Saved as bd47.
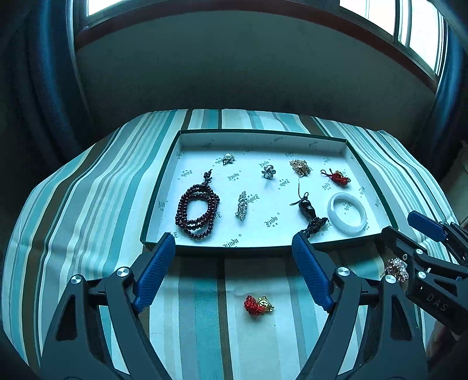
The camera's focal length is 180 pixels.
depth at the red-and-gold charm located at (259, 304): 5.8 inches
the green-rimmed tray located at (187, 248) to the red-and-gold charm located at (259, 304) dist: 3.5 inches
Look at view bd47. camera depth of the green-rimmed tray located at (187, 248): 6.4 inches
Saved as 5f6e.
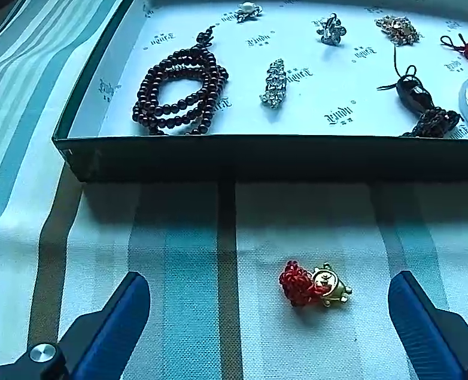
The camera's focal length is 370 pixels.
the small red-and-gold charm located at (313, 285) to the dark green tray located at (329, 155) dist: 2.3 inches
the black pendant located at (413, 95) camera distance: 7.6 inches
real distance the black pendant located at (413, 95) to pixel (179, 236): 6.1 inches
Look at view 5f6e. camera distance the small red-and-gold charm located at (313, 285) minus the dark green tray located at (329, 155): -0.8 inches
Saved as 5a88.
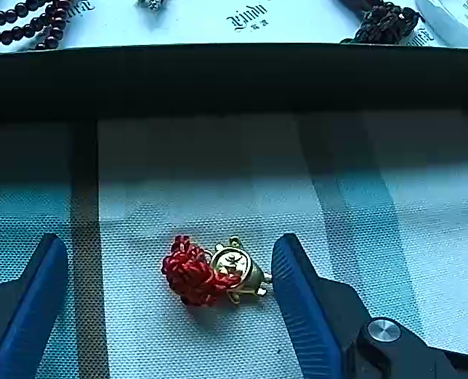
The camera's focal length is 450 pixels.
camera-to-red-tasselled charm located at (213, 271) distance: 4.3 inches
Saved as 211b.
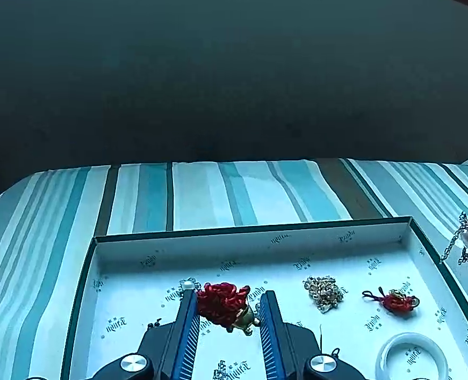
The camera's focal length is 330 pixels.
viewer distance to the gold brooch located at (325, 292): 10.7 inches
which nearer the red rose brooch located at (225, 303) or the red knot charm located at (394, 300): the red rose brooch
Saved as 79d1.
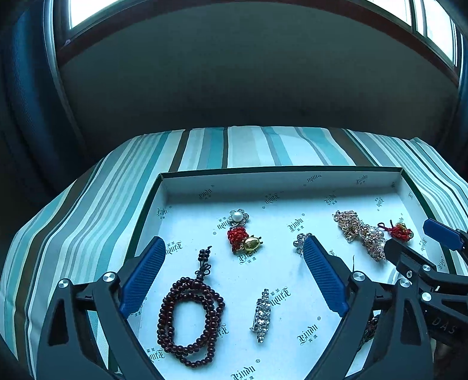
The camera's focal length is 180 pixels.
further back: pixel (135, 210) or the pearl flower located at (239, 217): pixel (135, 210)
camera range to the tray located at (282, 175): 7.6 inches
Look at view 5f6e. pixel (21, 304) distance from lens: 5.8 inches
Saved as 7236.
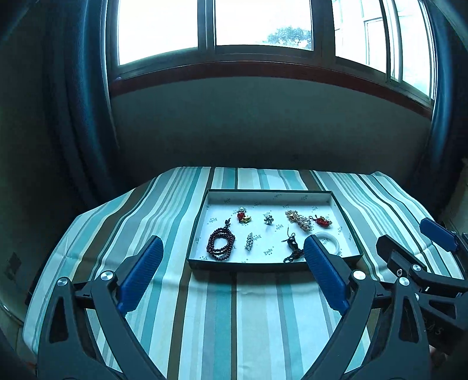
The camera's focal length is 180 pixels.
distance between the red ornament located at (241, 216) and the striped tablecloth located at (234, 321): 9.1 inches
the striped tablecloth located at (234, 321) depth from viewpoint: 8.7 inches
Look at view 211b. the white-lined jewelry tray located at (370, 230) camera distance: 12.6 inches
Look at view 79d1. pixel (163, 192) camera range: 7.7 inches
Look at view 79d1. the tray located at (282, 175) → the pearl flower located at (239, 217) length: 2.6 inches
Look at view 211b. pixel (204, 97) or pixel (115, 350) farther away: pixel (204, 97)
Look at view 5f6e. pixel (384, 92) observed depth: 8.4 inches
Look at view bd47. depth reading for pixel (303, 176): 10.8 inches
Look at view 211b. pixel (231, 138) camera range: 28.2 inches
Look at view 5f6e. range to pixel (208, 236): 6.5 inches
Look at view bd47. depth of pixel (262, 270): 7.0 inches
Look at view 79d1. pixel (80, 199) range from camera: 10.2 inches
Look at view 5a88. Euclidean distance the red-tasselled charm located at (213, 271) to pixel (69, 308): 1.6 inches
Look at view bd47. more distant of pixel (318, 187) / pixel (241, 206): pixel (318, 187)
